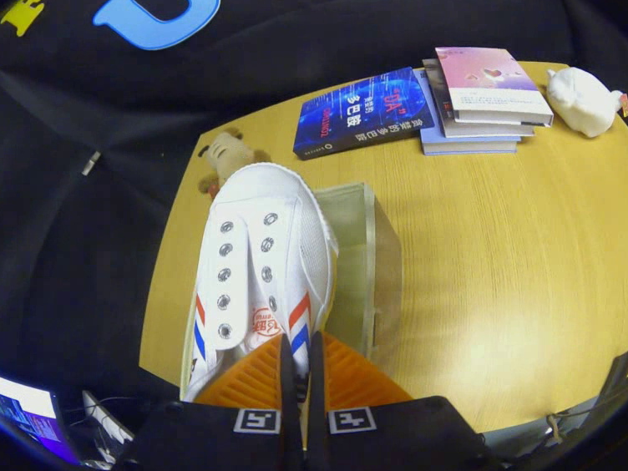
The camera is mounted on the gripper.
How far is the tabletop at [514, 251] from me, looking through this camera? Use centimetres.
Along the camera's viewing axis, the tabletop at [514, 251] is 29.2 centimetres out.
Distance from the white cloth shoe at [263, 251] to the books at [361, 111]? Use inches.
Measured point to point, the books at [361, 111] and the white cloth shoe at [263, 251] are 16.1 inches apart.
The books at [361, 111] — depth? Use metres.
Along the camera's viewing axis, the books at [361, 111] is 0.437 metres out.
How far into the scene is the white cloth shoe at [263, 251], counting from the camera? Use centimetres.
The white cloth shoe at [263, 251] appears at a camera distance of 14.4 centimetres.
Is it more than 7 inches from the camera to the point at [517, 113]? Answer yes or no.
Yes
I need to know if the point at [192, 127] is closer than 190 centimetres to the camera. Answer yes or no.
Yes
